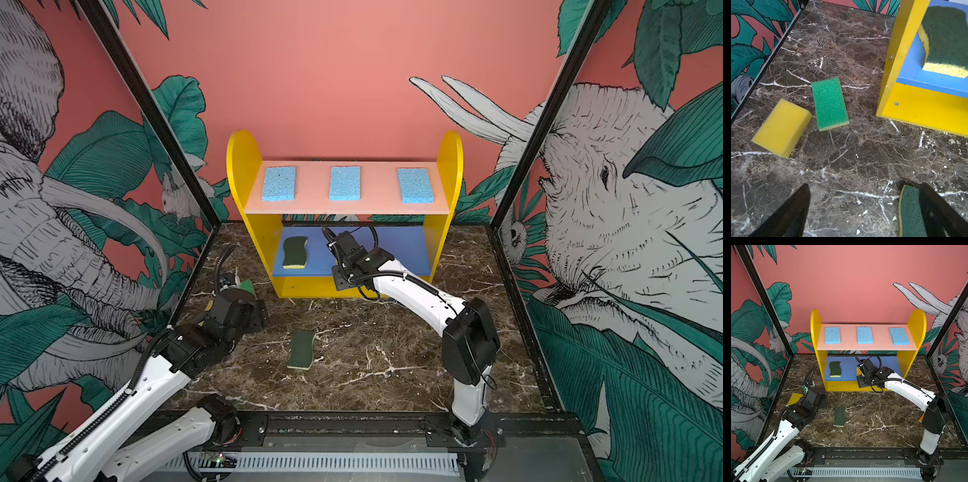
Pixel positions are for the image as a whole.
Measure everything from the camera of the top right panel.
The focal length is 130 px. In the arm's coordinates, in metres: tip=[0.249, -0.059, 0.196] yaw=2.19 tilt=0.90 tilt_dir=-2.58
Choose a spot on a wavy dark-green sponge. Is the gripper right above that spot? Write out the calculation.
Wavy dark-green sponge: pixel (950, 39)
Where the gripper would land: (855, 183)
Error right in the image ~ 0.129 m
Error up in the image ~ 0.177 m
Image right, in the arm's axes = (cos(yaw), sin(yaw)) = (cos(2.19), sin(2.19)) = (-0.580, 0.814)
Image up, in the arm's axes = (-sin(yaw), cos(yaw)) = (-0.814, -0.580)
Move = error right * image right + error up * image up = 0.129 * (-0.580, 0.814) + 0.177 * (-0.814, -0.580) = (-0.219, 0.002) m
New position = tip + move = (0.249, -0.059) + (-0.219, 0.002) = (0.030, -0.057) m
Distance to move = sqrt((-0.219)**2 + 0.002**2) = 0.219 m
Lined up (within 0.02 m)? 0.219 >= 0.02, so no
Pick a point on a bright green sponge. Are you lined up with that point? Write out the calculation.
Bright green sponge: pixel (830, 104)
Where the gripper would land: (855, 183)
Error right in the image ~ -0.061 m
Error up in the image ~ 0.156 m
Image right, in the arm's axes = (cos(yaw), sin(yaw)) = (cos(2.19), sin(2.19)) = (-0.580, 0.814)
Image up, in the arm's axes = (-sin(yaw), cos(yaw)) = (-0.814, -0.580)
Move = error right * image right + error up * image up = -0.061 * (-0.580, 0.814) + 0.156 * (-0.814, -0.580) = (-0.092, -0.140) m
New position = tip + move = (0.249, -0.059) + (-0.092, -0.140) = (0.157, -0.199) m
Distance to move = sqrt((-0.092)**2 + (-0.140)**2) = 0.168 m
Lined up (within 0.02 m)? 0.168 >= 0.02, so no
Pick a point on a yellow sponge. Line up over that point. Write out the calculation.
Yellow sponge: pixel (782, 127)
Where the gripper would land: (855, 183)
Error right in the image ~ -0.150 m
Error up in the image ~ 0.100 m
Image right, in the arm's axes = (cos(yaw), sin(yaw)) = (cos(2.19), sin(2.19)) = (-0.580, 0.814)
Image up, in the arm's axes = (-sin(yaw), cos(yaw)) = (-0.814, -0.580)
Move = error right * image right + error up * image up = -0.150 * (-0.580, 0.814) + 0.100 * (-0.814, -0.580) = (0.006, -0.180) m
New position = tip + move = (0.249, -0.059) + (0.006, -0.180) = (0.255, -0.239) m
Distance to move = sqrt(0.006**2 + (-0.180)**2) = 0.180 m
Lined up before moving (within 0.02 m)? 0.180 >= 0.02, so no
